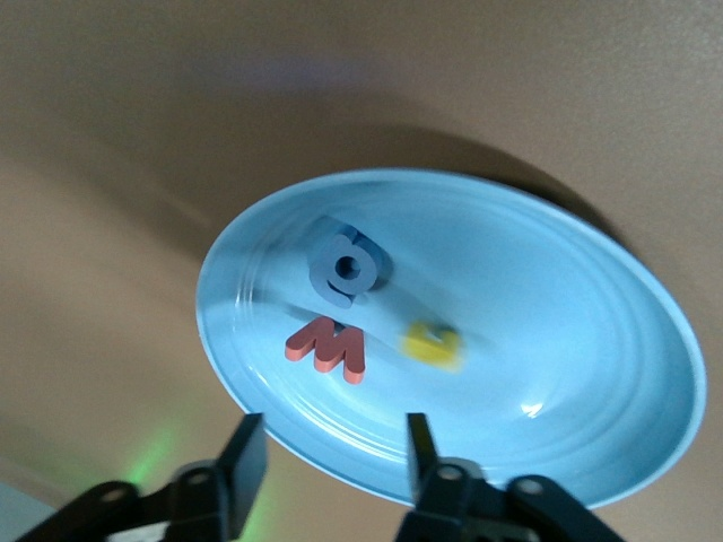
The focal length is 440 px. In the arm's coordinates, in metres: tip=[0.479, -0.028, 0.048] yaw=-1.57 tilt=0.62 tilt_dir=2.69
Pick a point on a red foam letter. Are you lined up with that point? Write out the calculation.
Red foam letter: pixel (345, 347)
Spot straight below the gripper: (354, 382)
Error right in the picture ≈ -0.007 m
Error up in the picture ≈ 0.009 m
Picture right, in the arm's axes = (cos(yaw), sin(yaw)) = (cos(-1.57), sin(-1.57)) = (0.001, -1.000)
Picture up, in the arm's axes = (-sin(yaw), cos(yaw)) = (1.000, 0.001)
Move = error right · picture right + error up · picture up = -0.007 · (0.001, -1.000) + 0.009 · (1.000, 0.001) = (0.009, 0.007) m
Target = tip + move = (0.479, -0.028) + (0.009, 0.007) = (0.488, -0.021) m
Length of the move = √(0.009² + 0.007²) = 0.011 m
Lined up (within 0.02 m)? 0.011 < 0.02, so yes
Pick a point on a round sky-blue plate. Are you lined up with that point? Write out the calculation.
Round sky-blue plate: pixel (573, 381)
Spot straight below the gripper: (354, 382)
Error right in the picture ≈ 0.086 m
Error up in the picture ≈ 0.003 m
Picture right, in the arm's axes = (cos(yaw), sin(yaw)) = (cos(-1.57), sin(-1.57)) = (0.001, -1.000)
Picture up, in the arm's axes = (-sin(yaw), cos(yaw)) = (1.000, 0.001)
Move = error right · picture right + error up · picture up = 0.086 · (0.001, -1.000) + 0.003 · (1.000, 0.001) = (0.003, -0.086) m
Target = tip + move = (0.479, -0.028) + (0.003, -0.086) = (0.482, -0.114) m
Length of the move = √(0.003² + (-0.086)²) = 0.086 m
Lined up (within 0.02 m)? 0.086 ≥ 0.02, so no
